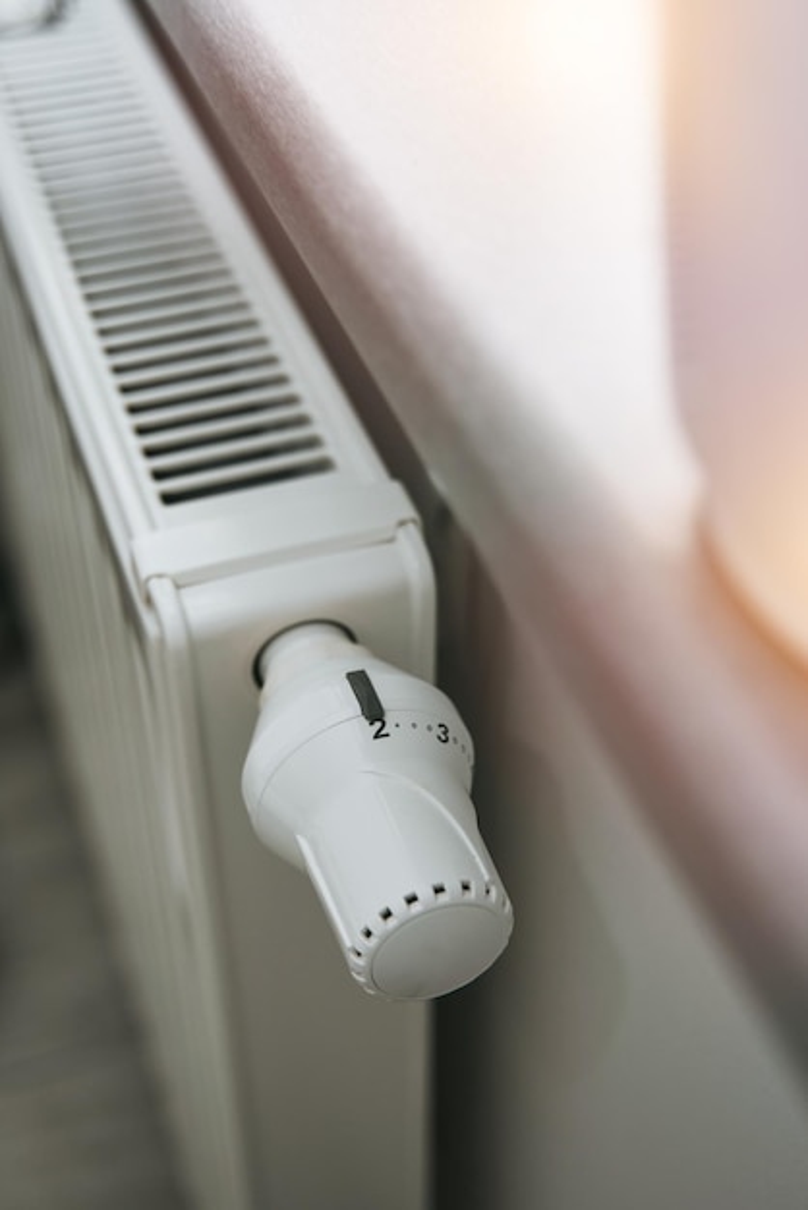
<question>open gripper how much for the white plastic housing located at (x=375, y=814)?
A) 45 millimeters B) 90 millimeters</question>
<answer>A</answer>
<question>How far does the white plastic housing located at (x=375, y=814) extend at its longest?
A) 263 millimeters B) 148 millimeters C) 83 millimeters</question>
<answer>C</answer>
